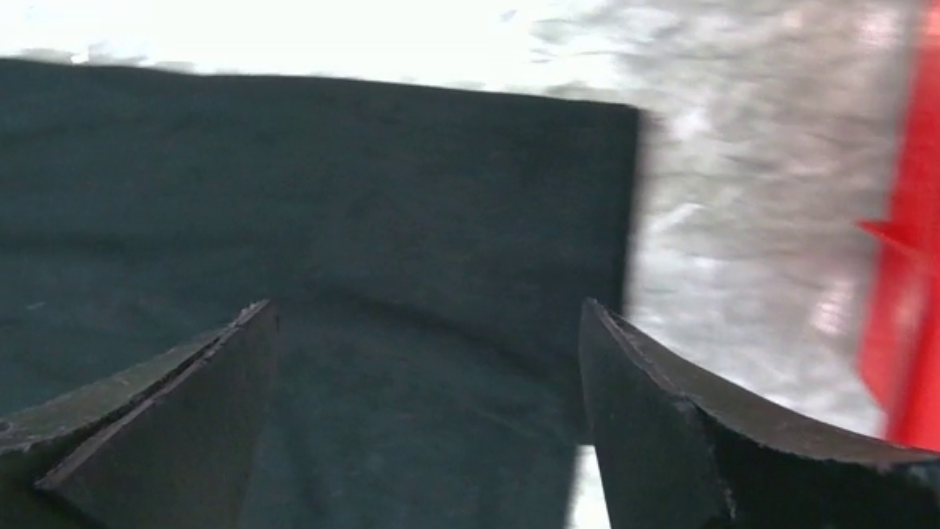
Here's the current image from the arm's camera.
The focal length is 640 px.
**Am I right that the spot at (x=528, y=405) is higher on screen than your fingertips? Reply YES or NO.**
NO

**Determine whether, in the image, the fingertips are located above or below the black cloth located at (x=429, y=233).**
below

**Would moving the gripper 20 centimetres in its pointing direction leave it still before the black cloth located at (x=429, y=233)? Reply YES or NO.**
NO

